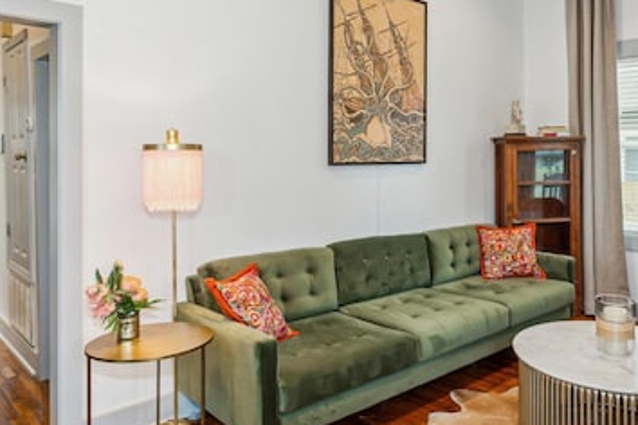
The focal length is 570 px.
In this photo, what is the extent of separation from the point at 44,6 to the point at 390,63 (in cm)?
231

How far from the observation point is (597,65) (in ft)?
15.1

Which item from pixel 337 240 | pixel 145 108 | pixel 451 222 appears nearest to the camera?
pixel 145 108

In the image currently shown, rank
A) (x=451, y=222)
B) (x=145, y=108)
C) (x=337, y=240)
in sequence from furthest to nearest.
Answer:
(x=451, y=222)
(x=337, y=240)
(x=145, y=108)

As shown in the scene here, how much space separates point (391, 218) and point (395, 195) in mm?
183

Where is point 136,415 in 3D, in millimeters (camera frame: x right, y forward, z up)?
(-929, 3250, -1040)

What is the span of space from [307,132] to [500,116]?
2238 mm

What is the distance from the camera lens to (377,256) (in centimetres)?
394

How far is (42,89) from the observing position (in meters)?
3.75

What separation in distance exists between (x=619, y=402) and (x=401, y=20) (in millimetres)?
3040

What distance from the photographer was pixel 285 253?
3574mm

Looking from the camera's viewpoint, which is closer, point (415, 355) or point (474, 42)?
point (415, 355)

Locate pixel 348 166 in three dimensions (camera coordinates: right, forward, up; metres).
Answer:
(0.22, 4.07, 0.33)

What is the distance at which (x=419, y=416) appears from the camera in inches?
127

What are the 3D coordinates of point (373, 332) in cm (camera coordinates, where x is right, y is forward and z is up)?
(31, 318, -64)

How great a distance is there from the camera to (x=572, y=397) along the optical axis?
2393mm

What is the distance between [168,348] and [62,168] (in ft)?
3.43

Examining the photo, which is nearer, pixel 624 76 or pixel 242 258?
pixel 242 258

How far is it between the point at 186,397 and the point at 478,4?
3869 millimetres

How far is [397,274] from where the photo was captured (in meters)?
4.01

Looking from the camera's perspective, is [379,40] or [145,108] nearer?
[145,108]

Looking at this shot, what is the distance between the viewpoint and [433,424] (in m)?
3.10

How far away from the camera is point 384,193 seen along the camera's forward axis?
14.2 feet
